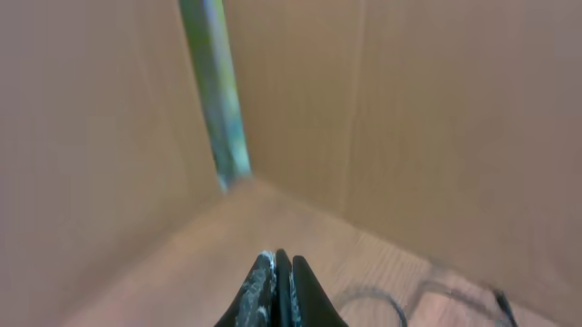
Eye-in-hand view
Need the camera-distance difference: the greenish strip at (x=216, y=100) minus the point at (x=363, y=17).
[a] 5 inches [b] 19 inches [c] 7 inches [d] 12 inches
c

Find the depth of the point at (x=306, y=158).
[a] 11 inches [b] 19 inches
b

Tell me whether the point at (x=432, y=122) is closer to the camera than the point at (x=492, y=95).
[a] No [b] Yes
a

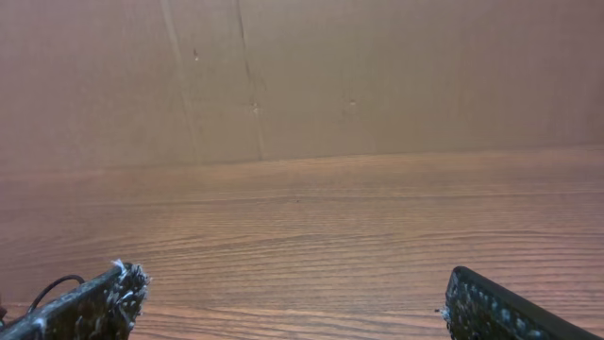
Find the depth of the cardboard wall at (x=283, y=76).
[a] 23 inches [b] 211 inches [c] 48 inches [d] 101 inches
a

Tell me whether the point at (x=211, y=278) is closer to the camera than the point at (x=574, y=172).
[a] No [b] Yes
b

